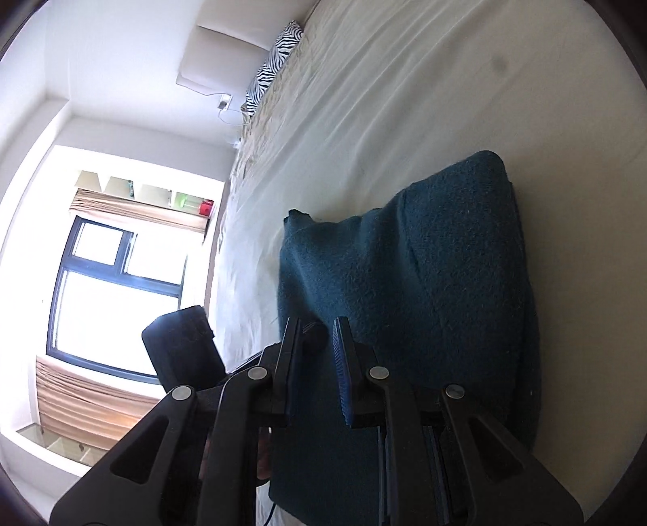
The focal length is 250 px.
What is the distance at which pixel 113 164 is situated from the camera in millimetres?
1609

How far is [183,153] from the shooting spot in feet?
6.211

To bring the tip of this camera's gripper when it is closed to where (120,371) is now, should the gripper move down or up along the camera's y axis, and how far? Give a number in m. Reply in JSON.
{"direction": "down", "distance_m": 1.134}

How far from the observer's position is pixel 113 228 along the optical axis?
220.3 cm

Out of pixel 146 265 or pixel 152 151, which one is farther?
pixel 146 265

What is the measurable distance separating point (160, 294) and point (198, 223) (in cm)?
91.7

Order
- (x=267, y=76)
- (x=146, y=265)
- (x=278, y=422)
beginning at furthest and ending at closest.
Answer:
(x=146, y=265), (x=267, y=76), (x=278, y=422)

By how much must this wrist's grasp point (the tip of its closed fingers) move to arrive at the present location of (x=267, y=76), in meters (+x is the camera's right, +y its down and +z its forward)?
(-0.289, -1.049, 0.965)

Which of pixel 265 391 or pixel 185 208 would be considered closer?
pixel 265 391

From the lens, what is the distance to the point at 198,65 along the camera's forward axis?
3.906ft

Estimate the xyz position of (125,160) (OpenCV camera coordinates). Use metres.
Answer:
(-1.728, -0.885, 1.613)

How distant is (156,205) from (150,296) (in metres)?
1.020

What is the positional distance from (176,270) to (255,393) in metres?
2.946

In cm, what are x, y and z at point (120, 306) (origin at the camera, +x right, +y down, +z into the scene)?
(-217.0, 51.1, 207.0)

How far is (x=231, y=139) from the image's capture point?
205.5 centimetres

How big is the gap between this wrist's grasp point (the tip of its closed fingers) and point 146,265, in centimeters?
295.9

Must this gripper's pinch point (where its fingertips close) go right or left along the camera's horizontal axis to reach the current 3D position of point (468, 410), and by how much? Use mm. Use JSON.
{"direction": "right", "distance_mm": 44}

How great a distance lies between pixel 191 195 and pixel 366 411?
2573 millimetres

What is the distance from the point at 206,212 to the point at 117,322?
1627 mm

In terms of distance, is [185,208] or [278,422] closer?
[278,422]

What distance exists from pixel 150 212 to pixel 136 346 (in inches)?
57.94

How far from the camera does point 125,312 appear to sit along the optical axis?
2082 mm

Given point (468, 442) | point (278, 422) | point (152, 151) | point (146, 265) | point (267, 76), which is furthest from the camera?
point (146, 265)

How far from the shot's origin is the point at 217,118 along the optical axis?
1.809 metres

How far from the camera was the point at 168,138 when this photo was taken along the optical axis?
5.990 feet

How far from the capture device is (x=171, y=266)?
8.228 feet

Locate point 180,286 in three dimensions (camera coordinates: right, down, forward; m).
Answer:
(-1.557, 0.303, 2.510)
